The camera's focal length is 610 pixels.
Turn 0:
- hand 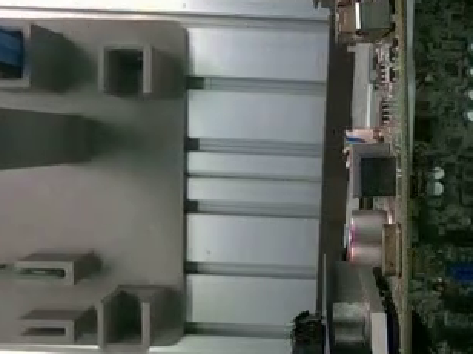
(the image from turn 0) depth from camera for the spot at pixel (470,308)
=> 35.8 cm
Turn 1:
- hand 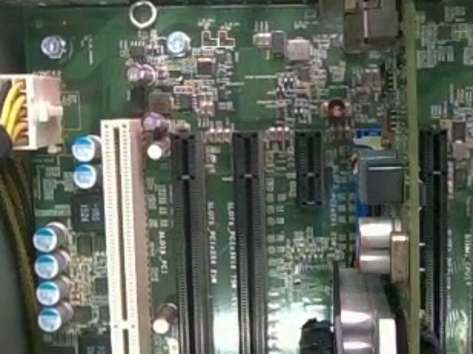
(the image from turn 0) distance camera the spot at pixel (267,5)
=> 38.4 cm
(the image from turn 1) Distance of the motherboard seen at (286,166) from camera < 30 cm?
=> Yes
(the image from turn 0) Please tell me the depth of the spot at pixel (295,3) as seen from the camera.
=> 38.1 cm
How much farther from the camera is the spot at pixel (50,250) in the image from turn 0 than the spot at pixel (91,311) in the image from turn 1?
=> 18.9 cm
